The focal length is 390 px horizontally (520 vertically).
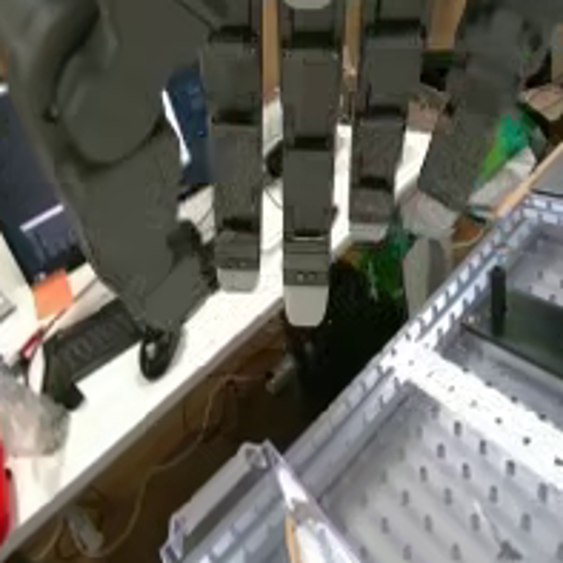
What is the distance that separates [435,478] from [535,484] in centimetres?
7.7

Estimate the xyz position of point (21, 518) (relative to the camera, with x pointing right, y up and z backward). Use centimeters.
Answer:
(-36.7, -25.3, -55.9)

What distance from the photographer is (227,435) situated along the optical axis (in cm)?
156.0

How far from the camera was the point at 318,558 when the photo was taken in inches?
12.82

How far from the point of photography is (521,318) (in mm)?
421

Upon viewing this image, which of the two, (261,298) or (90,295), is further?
(90,295)

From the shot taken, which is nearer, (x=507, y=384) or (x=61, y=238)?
(x=507, y=384)

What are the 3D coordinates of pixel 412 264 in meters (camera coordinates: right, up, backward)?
(0.414, 0.041, -1.227)

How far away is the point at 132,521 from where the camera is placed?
143.2 centimetres

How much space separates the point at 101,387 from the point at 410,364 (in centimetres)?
54.0

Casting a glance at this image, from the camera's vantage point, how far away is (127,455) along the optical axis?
165.8cm

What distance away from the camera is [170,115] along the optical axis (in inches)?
36.05

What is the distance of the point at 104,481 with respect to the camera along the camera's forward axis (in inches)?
62.91

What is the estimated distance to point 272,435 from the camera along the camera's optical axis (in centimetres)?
149.5

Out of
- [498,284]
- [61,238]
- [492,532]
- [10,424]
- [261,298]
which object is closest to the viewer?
[492,532]

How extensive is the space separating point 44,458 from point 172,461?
0.994 meters

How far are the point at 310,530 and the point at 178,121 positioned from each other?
785mm

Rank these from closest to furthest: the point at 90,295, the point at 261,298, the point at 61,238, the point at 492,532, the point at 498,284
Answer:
1. the point at 492,532
2. the point at 498,284
3. the point at 261,298
4. the point at 61,238
5. the point at 90,295

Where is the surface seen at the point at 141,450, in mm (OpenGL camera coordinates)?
(-587, -533, -1654)

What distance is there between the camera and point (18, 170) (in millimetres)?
816

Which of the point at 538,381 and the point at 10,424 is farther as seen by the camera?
the point at 10,424

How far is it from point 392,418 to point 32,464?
0.562m

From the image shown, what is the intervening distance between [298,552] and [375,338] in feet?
2.405
